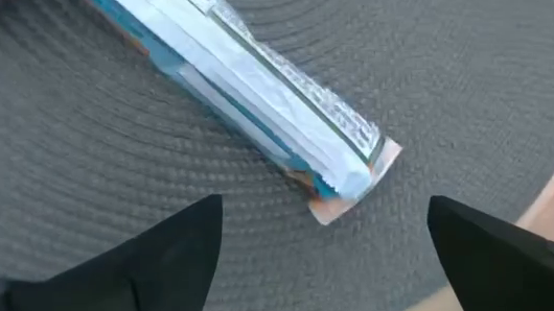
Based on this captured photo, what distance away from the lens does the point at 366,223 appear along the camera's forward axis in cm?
14.5

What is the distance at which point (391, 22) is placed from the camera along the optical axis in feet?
0.459

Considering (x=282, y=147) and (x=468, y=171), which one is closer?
(x=282, y=147)

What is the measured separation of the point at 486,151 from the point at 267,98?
11.1 cm

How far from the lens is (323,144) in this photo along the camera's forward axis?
0.118 m

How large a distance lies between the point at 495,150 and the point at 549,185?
0.041 metres

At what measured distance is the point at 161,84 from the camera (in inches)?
4.84

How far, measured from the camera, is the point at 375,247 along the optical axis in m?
0.147

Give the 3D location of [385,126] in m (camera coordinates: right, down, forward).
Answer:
(0.046, -0.012, 0.143)

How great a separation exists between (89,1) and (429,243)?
164 millimetres

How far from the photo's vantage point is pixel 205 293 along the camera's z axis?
0.333 ft

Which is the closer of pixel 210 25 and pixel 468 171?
pixel 210 25

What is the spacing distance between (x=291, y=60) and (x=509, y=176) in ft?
0.395

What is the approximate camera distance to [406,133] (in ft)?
0.478

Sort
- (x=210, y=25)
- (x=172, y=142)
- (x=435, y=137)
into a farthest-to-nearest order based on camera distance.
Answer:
1. (x=435, y=137)
2. (x=172, y=142)
3. (x=210, y=25)

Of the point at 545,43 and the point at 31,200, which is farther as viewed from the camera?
the point at 545,43

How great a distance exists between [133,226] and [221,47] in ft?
0.236

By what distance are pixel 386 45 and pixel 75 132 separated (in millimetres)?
123

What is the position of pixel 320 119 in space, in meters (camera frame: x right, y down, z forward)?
(0.015, -0.012, 0.117)

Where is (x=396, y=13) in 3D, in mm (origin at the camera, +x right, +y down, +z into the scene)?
(50, -59, 140)

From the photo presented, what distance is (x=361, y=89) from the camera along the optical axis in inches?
5.49

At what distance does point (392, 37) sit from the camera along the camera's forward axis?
0.140m

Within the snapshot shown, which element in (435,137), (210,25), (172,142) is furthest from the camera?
(435,137)
